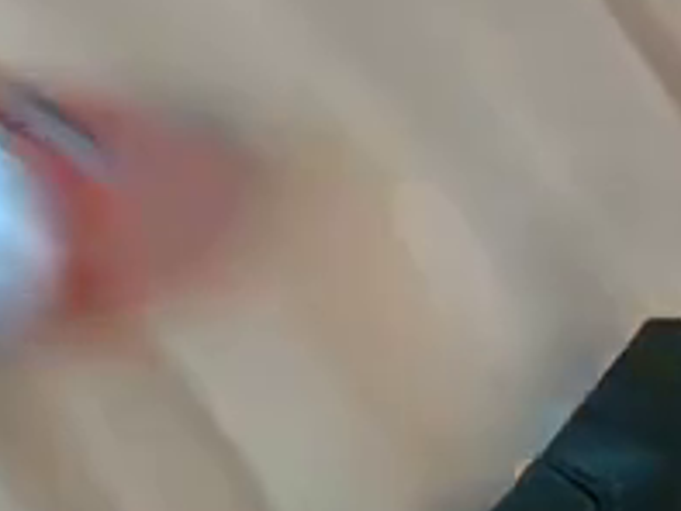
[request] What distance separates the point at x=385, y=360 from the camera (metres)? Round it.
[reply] 0.37 m
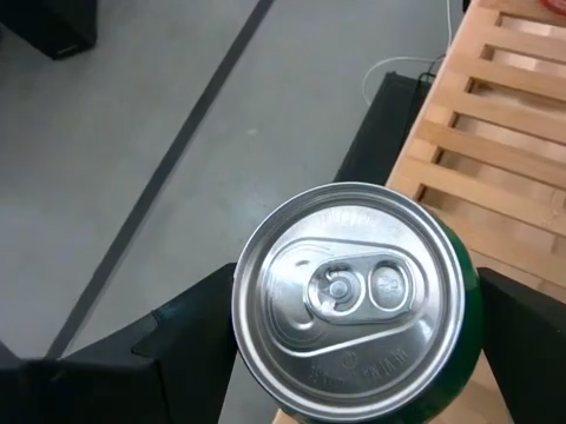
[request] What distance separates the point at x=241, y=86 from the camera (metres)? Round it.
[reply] 1.62 m
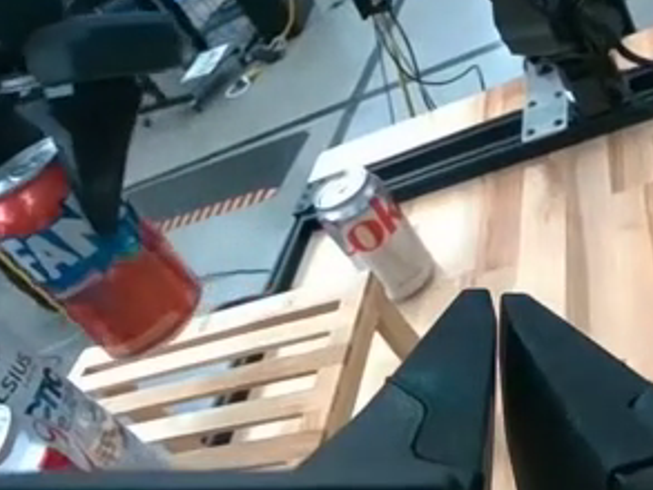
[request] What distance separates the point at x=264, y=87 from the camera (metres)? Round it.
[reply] 4.23 m
